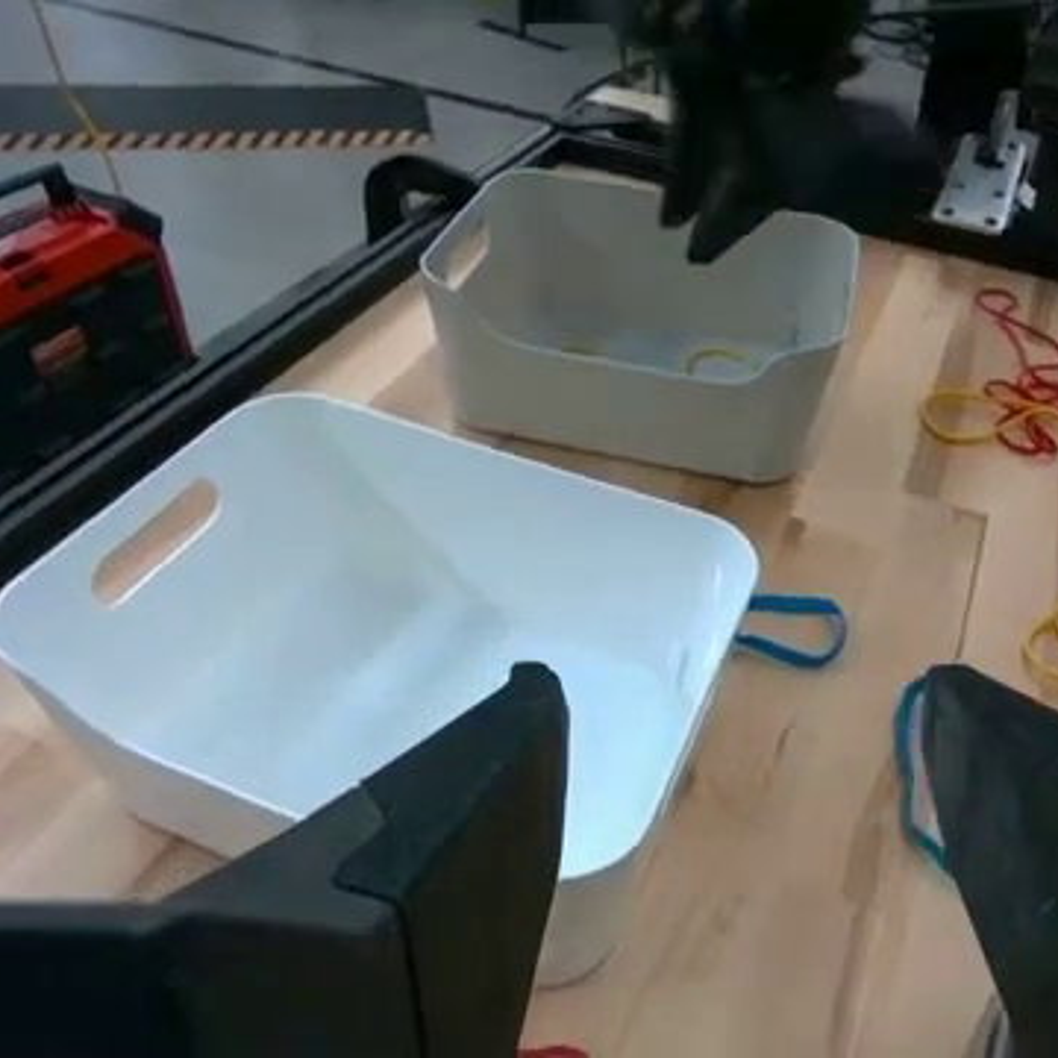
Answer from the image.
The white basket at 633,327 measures 18.2 centimetres across.
